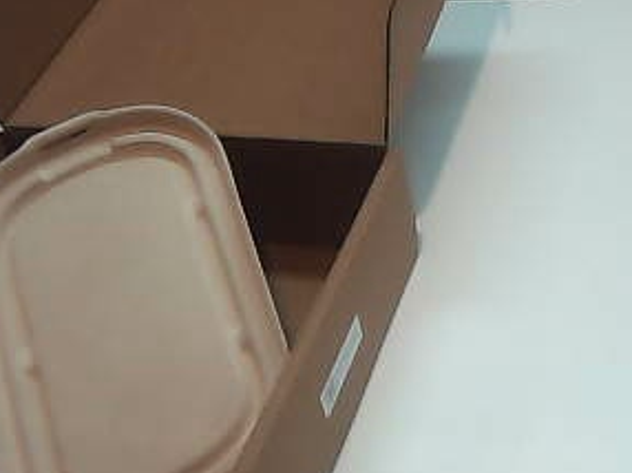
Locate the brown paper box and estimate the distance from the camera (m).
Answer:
[297,423], 0.344 m

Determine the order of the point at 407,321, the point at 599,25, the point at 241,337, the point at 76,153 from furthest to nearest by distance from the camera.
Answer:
the point at 599,25 → the point at 76,153 → the point at 407,321 → the point at 241,337

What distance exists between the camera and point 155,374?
1.309 ft

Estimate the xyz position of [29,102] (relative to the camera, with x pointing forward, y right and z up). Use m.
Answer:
(0.511, -0.135, 0.063)

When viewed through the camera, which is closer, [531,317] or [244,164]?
[531,317]

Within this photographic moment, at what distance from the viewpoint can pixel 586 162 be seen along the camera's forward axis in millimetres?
481

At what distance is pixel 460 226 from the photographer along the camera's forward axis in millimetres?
468

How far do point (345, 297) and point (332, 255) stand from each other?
0.314 feet

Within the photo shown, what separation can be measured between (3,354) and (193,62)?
6.51 inches

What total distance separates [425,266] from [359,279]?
73 millimetres

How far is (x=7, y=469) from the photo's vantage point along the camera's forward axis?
389 mm

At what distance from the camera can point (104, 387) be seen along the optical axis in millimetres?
404

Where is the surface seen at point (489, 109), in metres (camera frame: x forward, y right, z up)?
(0.529, 0.091, 0.067)

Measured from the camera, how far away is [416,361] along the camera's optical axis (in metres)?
0.413

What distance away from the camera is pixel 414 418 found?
391 mm

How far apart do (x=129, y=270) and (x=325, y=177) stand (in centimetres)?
9.2

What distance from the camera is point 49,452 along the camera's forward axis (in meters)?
0.397

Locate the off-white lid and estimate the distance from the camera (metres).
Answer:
[120, 312], 0.420 metres
